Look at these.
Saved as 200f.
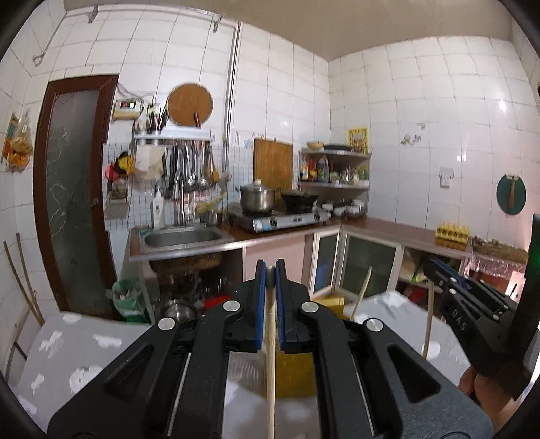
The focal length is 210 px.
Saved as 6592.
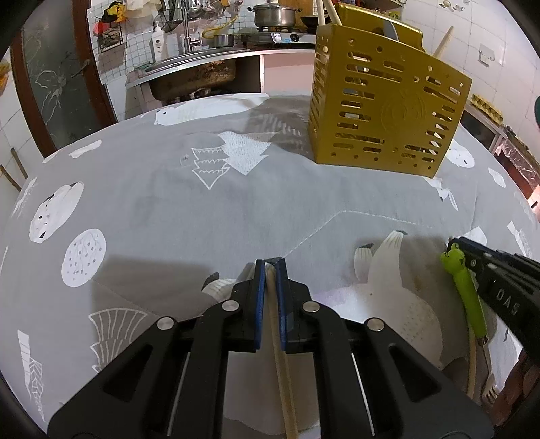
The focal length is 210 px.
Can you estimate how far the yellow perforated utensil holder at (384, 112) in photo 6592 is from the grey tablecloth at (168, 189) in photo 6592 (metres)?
About 0.20m, straight-line.
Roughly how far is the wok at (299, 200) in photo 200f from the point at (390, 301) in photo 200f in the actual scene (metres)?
roughly 1.13m
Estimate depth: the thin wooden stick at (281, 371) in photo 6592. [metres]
Somewhere near 0.09m.
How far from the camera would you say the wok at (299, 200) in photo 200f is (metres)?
It's roughly 1.58m from the lens.
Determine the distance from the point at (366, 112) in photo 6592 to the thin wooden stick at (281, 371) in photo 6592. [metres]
Looks like 0.19m.
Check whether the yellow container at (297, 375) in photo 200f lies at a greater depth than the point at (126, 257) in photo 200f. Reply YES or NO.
NO
